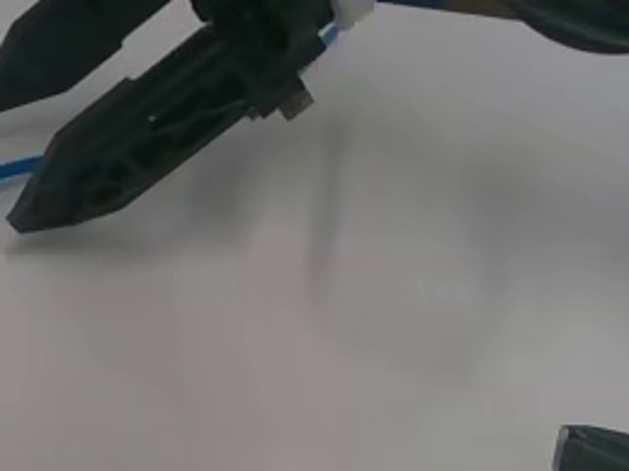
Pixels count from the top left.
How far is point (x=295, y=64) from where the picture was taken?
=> approx. 25.9 centimetres
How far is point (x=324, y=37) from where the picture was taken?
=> approx. 25.8 centimetres
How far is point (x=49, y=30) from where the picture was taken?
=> approx. 31.0 centimetres
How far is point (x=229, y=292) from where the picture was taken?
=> approx. 27.7 centimetres
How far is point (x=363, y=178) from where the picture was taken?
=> approx. 35.5 centimetres
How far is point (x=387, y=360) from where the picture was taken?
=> approx. 26.2 centimetres
